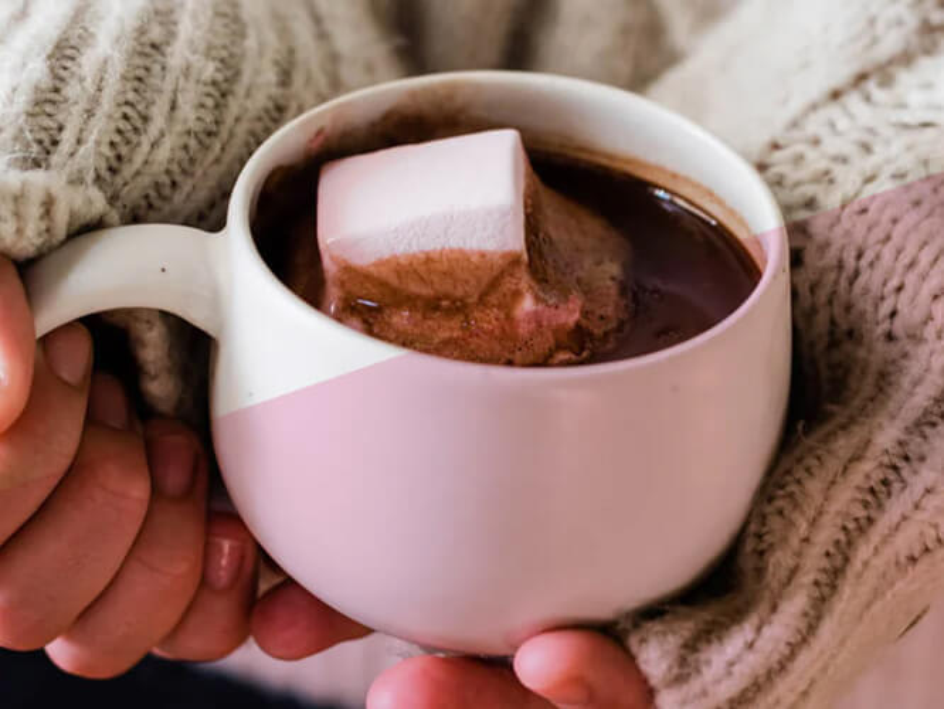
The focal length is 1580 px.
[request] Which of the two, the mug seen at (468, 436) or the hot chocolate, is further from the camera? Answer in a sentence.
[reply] The hot chocolate is the more distant one.
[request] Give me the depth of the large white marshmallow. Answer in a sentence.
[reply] It's about 11.6 inches away.
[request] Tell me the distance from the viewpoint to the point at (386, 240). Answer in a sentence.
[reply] The camera is 11.5 inches from the point at (386, 240).
